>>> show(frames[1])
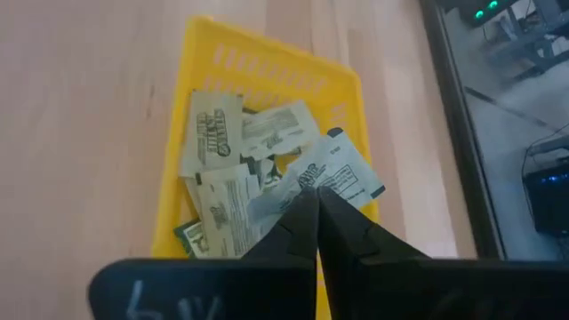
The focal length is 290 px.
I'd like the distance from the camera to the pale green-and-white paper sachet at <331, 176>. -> 115 mm
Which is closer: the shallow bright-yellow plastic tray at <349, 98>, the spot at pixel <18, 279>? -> the spot at pixel <18, 279>
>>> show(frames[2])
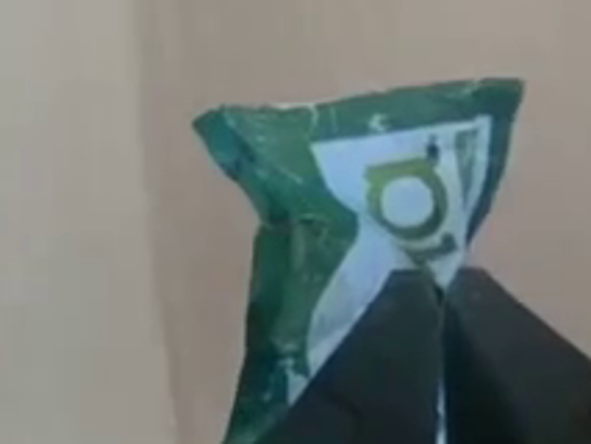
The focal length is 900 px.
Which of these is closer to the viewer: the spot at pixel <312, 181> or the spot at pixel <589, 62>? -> the spot at pixel <312, 181>
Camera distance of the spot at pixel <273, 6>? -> 162 mm
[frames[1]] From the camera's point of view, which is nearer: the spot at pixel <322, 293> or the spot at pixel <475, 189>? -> the spot at pixel <322, 293>
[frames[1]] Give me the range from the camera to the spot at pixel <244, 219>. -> 167 mm
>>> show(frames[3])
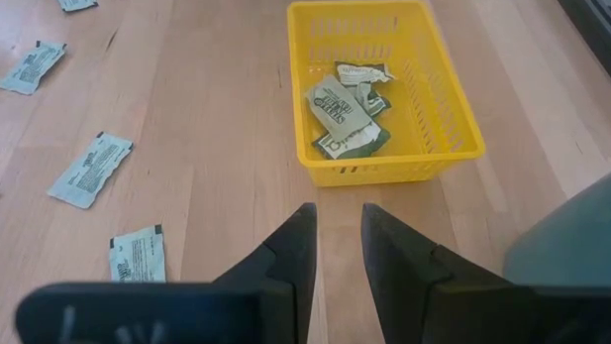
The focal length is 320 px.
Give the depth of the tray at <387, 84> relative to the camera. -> 284 mm
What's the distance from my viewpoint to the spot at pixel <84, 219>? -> 222 mm
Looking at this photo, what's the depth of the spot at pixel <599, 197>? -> 141 mm
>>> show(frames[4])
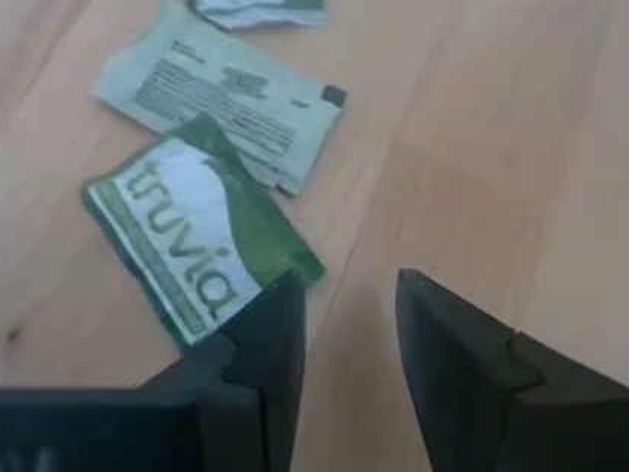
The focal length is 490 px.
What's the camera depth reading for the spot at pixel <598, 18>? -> 149 mm
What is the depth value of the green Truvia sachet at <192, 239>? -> 118 mm
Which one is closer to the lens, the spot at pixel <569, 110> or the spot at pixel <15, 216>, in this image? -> the spot at pixel <15, 216>
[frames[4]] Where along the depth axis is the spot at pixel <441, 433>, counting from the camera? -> 83 mm
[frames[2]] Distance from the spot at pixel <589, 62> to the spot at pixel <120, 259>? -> 91 mm
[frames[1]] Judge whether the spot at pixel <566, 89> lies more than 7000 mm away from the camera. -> nope
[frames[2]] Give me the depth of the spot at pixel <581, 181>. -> 153 mm
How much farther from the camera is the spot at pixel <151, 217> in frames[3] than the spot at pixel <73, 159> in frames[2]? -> 54 mm
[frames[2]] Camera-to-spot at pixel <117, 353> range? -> 168 mm
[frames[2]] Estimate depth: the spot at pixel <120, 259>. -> 168 mm
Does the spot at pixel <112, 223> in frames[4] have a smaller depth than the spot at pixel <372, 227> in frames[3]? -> nope
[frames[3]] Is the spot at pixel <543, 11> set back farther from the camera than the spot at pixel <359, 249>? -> yep
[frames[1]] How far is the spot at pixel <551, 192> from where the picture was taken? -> 2110 mm
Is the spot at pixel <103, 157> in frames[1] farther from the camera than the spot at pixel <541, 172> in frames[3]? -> nope
